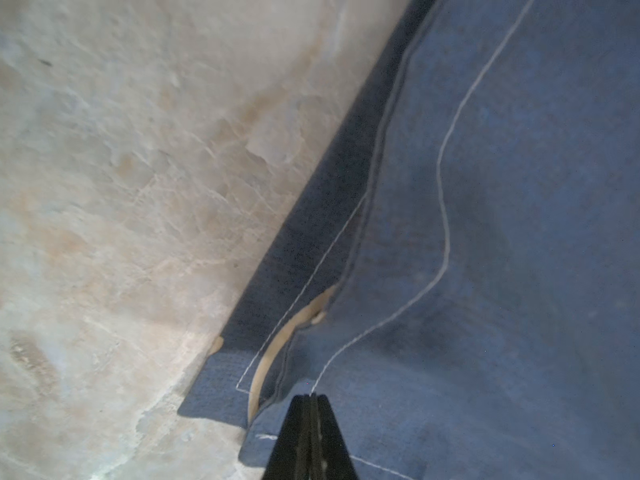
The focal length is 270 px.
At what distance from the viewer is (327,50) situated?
71mm

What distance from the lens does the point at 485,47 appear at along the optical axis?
68 mm

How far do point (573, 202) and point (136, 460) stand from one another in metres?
0.190

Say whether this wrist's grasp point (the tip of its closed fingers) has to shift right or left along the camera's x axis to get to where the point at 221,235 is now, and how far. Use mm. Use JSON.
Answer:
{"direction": "left", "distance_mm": 30}

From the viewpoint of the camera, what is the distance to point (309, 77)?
73mm

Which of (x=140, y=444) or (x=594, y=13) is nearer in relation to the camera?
(x=594, y=13)

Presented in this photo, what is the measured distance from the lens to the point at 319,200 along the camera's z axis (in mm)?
84

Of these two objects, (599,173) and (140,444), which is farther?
(140,444)

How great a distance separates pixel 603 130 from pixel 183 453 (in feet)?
0.604

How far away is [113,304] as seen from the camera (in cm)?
9.0

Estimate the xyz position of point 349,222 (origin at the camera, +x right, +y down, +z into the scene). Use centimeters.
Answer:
(0.9, -0.5, 8.7)

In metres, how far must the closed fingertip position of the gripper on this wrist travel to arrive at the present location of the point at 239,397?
0.036

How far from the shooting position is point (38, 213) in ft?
0.260

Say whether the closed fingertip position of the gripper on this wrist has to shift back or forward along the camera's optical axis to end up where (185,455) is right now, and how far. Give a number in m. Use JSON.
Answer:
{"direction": "forward", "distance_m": 0.022}

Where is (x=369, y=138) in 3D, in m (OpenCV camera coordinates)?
(0.014, -0.027, 0.078)

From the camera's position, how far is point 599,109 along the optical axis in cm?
7.2

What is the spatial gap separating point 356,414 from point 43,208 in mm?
131

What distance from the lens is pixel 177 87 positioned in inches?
2.82

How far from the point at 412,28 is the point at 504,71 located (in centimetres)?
2.5

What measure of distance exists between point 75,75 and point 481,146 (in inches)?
4.29

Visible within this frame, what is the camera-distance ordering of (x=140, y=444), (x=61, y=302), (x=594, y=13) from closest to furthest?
1. (x=594, y=13)
2. (x=61, y=302)
3. (x=140, y=444)

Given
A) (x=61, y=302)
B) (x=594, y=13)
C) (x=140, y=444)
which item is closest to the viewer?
(x=594, y=13)

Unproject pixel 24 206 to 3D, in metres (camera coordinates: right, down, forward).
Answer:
(-0.088, -0.009, 0.078)

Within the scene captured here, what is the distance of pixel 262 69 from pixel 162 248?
0.059 m

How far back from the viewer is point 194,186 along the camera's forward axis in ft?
0.263

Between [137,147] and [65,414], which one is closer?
[137,147]

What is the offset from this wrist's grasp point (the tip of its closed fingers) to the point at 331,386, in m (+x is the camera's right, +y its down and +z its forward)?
(0.006, 0.003, 0.014)
